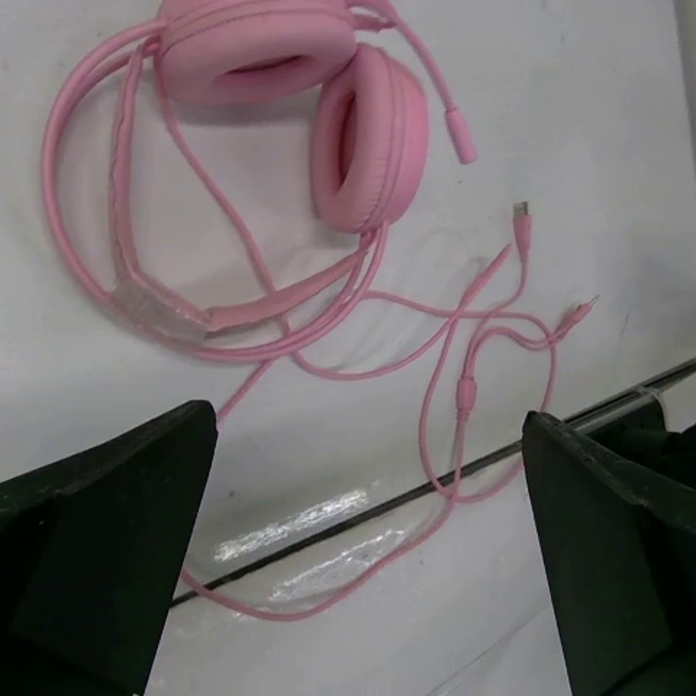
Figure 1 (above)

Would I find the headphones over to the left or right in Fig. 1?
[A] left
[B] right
[A]
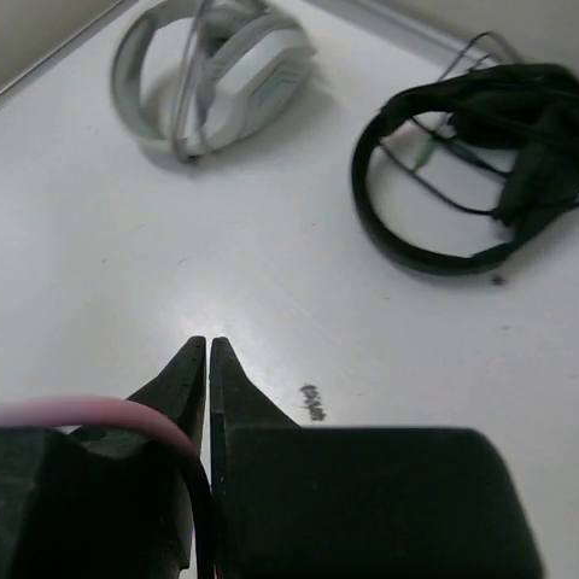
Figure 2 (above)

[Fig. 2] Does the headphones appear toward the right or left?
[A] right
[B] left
[A]
